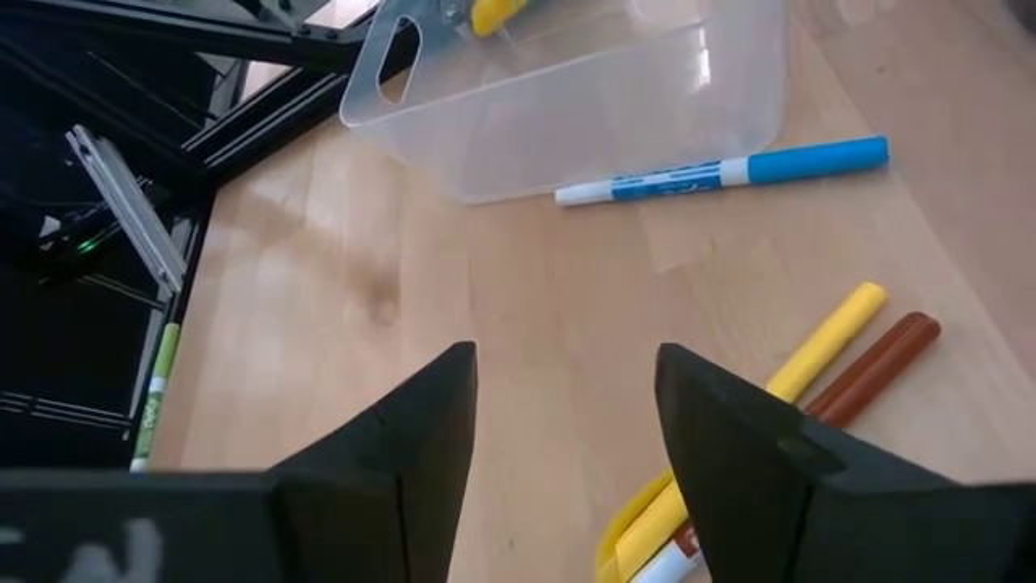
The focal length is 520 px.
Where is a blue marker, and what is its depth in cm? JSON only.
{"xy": [858, 154], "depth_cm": 19.1}
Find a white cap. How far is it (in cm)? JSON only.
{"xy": [588, 193], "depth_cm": 25.1}
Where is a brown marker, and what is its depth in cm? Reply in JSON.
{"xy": [891, 355], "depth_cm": 16.2}
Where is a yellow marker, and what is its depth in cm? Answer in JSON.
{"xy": [653, 515], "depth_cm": 17.5}
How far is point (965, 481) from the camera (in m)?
0.15
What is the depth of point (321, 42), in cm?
37.9
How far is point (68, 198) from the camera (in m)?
0.55
